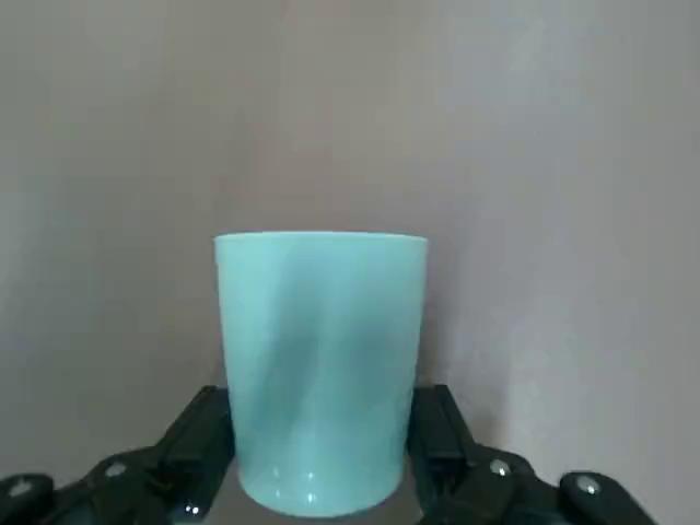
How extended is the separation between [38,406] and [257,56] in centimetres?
19.8

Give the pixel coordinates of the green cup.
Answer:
(319, 361)

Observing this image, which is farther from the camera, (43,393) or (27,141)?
(27,141)

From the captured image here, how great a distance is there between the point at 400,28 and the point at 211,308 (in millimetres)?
164

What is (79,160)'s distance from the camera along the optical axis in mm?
215

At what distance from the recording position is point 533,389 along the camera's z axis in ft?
0.571

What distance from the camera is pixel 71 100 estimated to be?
22.1 centimetres

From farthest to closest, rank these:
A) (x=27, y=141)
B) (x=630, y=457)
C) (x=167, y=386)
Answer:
1. (x=27, y=141)
2. (x=167, y=386)
3. (x=630, y=457)

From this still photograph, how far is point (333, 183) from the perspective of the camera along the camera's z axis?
199 mm

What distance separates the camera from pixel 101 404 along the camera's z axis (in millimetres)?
191

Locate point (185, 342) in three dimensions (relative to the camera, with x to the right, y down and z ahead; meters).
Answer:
(-0.077, 0.035, 0.193)

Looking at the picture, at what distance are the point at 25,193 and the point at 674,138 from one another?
312 mm

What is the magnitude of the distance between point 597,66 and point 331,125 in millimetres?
127

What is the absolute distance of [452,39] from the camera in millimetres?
205

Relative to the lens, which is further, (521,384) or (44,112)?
(44,112)

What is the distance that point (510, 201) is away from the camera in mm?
188

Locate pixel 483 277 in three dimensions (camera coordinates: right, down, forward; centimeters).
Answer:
(5.7, 0.4, 18.4)

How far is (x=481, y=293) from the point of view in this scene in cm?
18.3
